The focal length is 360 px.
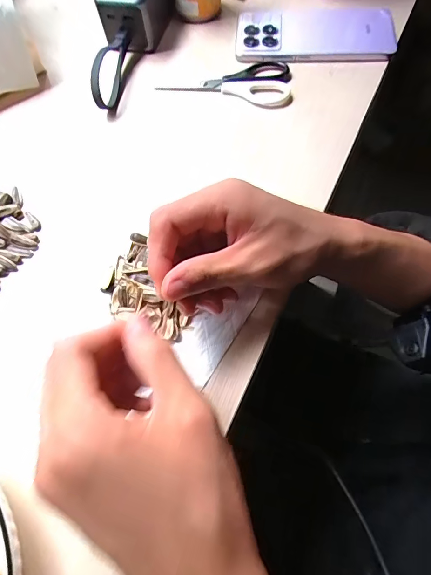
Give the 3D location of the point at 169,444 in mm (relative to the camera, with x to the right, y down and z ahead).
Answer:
(-18, 60, 140)

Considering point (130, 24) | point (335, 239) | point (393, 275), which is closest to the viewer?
point (335, 239)

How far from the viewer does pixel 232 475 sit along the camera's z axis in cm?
14.7

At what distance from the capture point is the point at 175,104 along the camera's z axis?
372 mm

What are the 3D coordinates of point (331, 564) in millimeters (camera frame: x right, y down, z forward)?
(112, 269, 353)

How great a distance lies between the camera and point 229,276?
0.681 feet

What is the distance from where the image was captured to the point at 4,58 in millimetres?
343

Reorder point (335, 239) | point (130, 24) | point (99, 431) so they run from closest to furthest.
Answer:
point (99, 431) → point (335, 239) → point (130, 24)

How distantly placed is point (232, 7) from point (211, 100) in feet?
0.464

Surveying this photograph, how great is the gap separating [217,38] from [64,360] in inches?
15.37

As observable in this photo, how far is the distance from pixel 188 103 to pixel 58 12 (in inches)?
8.03

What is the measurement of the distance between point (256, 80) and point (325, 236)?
0.214 m

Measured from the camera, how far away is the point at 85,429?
13.6cm

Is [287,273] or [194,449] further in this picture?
[287,273]

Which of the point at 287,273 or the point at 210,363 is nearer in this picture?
the point at 287,273

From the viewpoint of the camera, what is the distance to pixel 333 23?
38.8 centimetres

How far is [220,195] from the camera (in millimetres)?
203

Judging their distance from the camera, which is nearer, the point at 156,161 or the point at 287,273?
the point at 287,273

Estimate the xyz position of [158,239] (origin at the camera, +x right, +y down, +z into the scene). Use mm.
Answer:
(-32, -26, 201)

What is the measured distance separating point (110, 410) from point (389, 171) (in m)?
1.461

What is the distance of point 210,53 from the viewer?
15.38 inches

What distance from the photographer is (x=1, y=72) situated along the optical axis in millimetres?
348

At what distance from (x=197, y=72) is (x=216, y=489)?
392 millimetres
